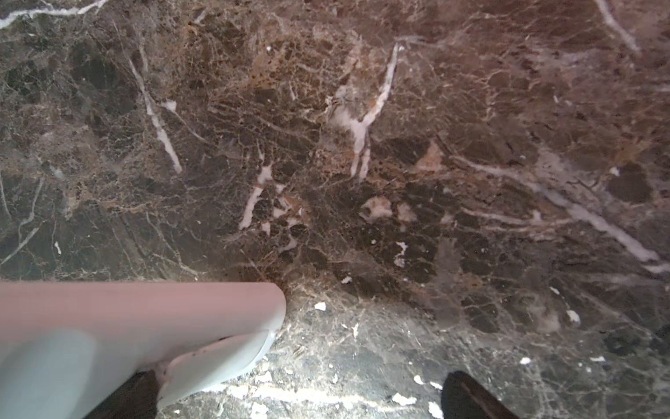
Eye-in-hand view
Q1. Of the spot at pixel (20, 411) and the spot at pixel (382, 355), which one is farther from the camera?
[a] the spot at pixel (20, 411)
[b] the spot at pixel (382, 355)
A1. b

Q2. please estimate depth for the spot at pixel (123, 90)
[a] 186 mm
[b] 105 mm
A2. a

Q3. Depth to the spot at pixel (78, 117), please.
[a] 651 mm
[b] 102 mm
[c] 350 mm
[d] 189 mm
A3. d

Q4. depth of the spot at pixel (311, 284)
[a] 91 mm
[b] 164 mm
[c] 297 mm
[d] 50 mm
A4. b

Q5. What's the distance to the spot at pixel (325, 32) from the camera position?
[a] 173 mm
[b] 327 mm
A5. a

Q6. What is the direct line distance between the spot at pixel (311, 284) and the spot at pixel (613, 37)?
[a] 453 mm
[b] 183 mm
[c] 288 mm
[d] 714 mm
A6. b

